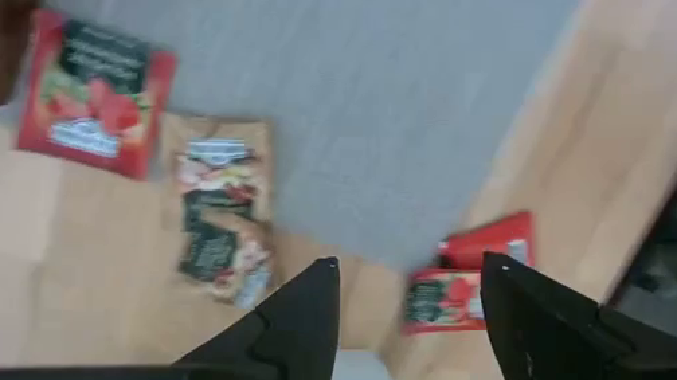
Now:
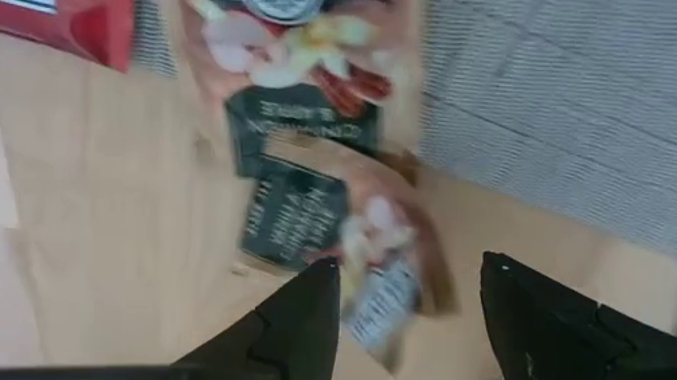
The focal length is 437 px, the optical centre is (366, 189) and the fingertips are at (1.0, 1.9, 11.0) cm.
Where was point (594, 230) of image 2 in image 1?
[355, 258]
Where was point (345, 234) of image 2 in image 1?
[236, 258]
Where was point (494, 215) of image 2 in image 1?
[303, 249]
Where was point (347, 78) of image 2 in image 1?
[240, 187]
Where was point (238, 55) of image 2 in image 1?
[193, 177]
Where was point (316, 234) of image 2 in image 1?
[221, 259]
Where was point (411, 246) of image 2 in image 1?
[268, 259]
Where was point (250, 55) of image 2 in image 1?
[199, 177]
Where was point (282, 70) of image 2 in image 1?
[212, 183]
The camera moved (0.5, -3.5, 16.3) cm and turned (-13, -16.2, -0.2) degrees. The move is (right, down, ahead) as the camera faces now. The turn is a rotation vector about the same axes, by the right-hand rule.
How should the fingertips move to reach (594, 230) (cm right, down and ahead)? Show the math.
In image 1: (355, 258)
Lens distortion: small
Corrected for the turn = (355, 258) rotated by (13, 16.2, 0.2) degrees = (481, 158)
Parallax in x = 481 − 594 = -113 px
Pixels from centre = 481 − 366 = 115 px
Depth = (focal length × move right − pixels from centre × move ahead) ÷ parallax = (437 × 0.5 − 115 × 16.3) ÷ (-113) = (218.5 − 1874.5) ÷ (-113) = -1656 ÷ (-113) = 14.7 cm
Right of the camera = (x − centre x) × depth ÷ focal length = (594 − 366) × 14.7 ÷ 437 = 7.7 cm
Down from the camera = (y − centre y) × depth ÷ focal length = (230 − 189) × 14.7 ÷ 437 = 1.4 cm
From the fingertips = (right, down, depth) − fingertips = (7.7, 1.4, 14.7) − (1.0, 1.9, 11.0) = (6.7, -0.5, 3.7) cm
Between the fingers? no
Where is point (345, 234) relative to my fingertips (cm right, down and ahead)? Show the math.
In image 1: (236, 258)
Lens distortion: small
Corrected for the turn = (236, 258) rotated by (13, 16.2, 0.2) degrees = (364, 157)
Parallax in y = 157 − 234 = -77 px
Pixels from centre = 157 − 189 = -32 px
Depth = (focal length × move down − pixels from centre × move ahead) ÷ parallax = (437 × (-3.5) − (-32) × 16.3) ÷ (-77) = (-1529.5 − (-521.6)) ÷ (-77) = -1007.9 ÷ (-77) = 13.1 cm
Right of the camera = (x − centre x) × depth ÷ focal length = (345 − 366) × 13.1 ÷ 437 = -0.6 cm
Down from the camera = (y − centre y) × depth ÷ focal length = (234 − 189) × 13.1 ÷ 437 = 1.3 cm
From the fingertips = (right, down, depth) − fingertips = (-0.6, 1.3, 13.1) − (1.0, 1.9, 11.0) = (-1.6, -0.6, 2.1) cm
Between the fingers? no
